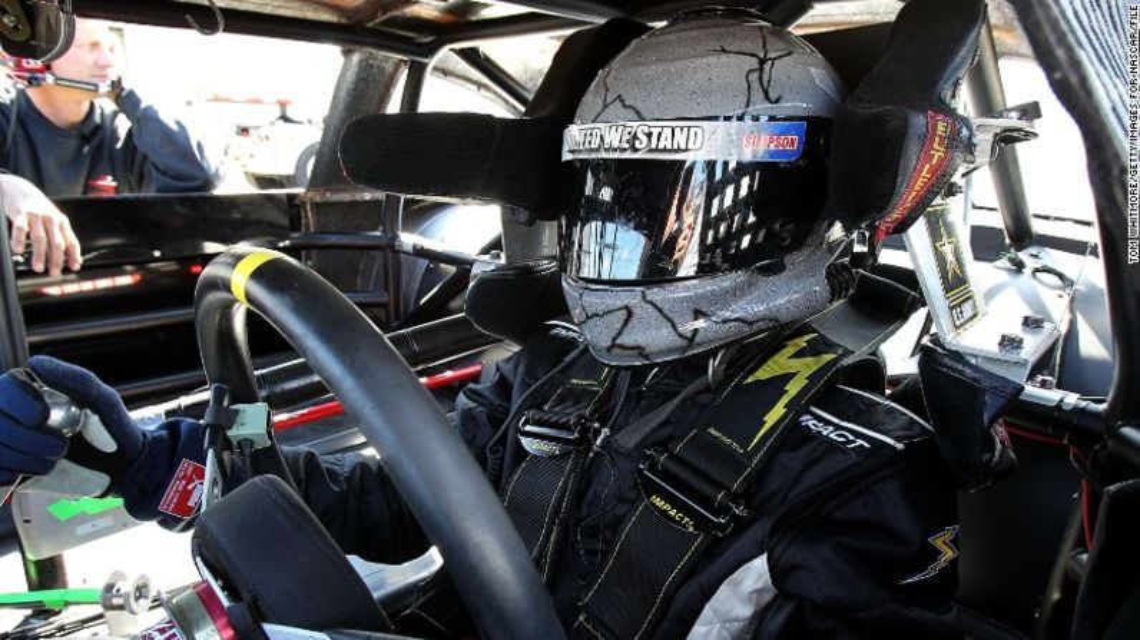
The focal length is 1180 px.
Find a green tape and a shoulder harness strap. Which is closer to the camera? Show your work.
Green tape: pixel (82, 507), depth ≈ 114.2 cm
Shoulder harness strap: pixel (554, 456), depth ≈ 94.7 cm
Comparison: 94.7 < 114.2
Closer to the camera: shoulder harness strap
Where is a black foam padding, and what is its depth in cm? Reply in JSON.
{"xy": [484, 139], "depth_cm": 106.9}
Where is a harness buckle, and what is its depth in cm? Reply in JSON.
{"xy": [688, 496], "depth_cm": 84.6}
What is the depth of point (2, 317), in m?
0.939
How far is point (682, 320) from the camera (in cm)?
90.9
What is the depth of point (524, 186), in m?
1.099
